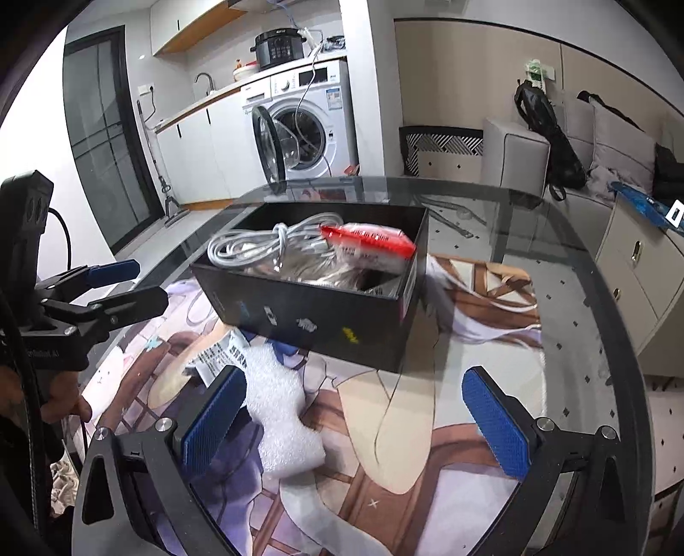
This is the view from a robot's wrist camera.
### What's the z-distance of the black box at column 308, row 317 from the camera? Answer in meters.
0.173

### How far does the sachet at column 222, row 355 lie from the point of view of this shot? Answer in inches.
8.0

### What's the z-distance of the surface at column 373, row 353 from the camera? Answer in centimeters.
17.5

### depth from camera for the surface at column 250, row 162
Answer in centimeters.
145.1

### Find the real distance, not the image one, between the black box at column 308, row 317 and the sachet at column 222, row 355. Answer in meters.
0.097

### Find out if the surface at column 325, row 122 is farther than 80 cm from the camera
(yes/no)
yes

